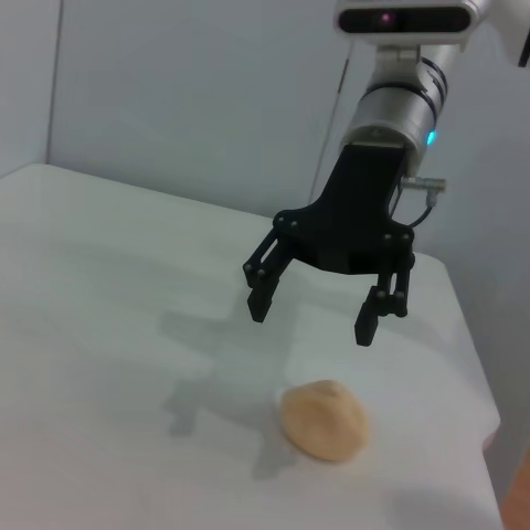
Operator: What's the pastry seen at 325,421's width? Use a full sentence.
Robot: The estimated width of the pastry seen at 325,421 is 5.9 cm.
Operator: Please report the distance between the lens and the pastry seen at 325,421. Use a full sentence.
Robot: From the viewpoint of this photo, the pastry seen at 325,421 is 45.5 cm away.
